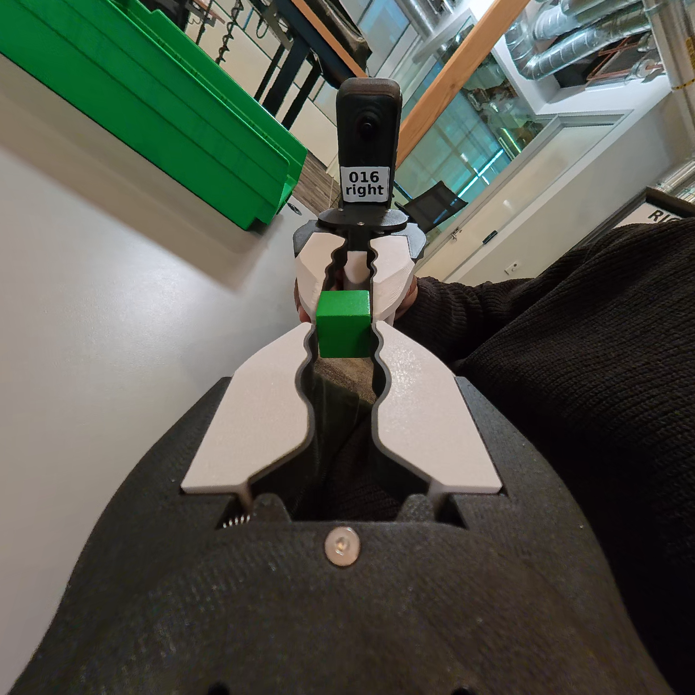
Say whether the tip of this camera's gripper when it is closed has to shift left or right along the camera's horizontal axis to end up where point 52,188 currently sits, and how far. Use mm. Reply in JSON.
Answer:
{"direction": "left", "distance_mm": 214}

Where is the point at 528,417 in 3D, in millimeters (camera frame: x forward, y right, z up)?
(240, 149, -57)

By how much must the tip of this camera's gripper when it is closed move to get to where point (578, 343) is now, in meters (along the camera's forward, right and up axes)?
(0.106, 0.199, -0.007)

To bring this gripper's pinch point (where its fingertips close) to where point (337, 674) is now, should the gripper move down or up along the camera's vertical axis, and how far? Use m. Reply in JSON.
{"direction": "down", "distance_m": 0.052}

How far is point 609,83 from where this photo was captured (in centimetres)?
269.5

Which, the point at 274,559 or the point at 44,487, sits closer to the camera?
the point at 274,559

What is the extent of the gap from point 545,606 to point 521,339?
304mm

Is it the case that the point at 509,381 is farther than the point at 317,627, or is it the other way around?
the point at 509,381

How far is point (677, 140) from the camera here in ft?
7.45

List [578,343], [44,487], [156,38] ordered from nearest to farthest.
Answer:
[44,487] < [578,343] < [156,38]

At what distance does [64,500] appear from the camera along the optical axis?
11.7 cm

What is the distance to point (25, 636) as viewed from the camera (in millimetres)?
92

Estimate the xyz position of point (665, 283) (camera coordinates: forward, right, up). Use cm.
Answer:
(22.6, 24.6, 5.0)

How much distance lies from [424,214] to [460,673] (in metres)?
2.35

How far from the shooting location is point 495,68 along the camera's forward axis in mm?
3861

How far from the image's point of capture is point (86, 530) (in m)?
0.12

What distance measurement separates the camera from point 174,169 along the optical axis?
331mm

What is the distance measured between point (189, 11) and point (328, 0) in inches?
107.46

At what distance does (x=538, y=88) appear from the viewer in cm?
327.2

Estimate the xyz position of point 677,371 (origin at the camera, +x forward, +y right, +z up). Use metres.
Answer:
(0.184, 0.209, -0.015)

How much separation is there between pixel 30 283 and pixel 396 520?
22.3cm

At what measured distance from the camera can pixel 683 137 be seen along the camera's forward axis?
2250 millimetres

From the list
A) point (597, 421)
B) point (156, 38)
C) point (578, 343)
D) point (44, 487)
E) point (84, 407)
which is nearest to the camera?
point (44, 487)

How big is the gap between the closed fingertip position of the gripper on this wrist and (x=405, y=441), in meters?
0.08

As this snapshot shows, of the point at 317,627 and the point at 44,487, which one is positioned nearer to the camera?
the point at 317,627

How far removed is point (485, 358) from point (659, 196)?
0.63m

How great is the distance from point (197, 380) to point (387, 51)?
6848 mm
